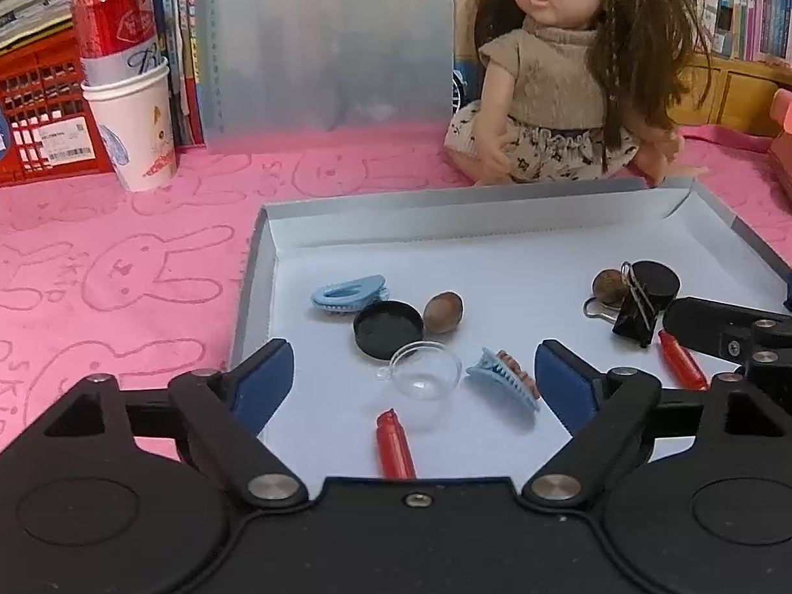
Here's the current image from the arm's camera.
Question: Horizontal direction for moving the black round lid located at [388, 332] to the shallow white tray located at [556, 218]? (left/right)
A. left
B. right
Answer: B

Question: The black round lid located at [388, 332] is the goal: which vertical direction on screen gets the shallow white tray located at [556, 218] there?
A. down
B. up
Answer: A

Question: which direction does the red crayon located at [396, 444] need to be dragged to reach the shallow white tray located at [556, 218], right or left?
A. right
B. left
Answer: A

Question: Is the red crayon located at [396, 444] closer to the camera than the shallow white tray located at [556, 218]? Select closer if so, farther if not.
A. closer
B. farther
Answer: A

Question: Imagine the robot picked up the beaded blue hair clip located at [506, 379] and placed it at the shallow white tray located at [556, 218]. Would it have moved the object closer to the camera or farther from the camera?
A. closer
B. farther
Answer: B

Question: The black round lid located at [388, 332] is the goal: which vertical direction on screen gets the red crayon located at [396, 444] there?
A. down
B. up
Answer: B

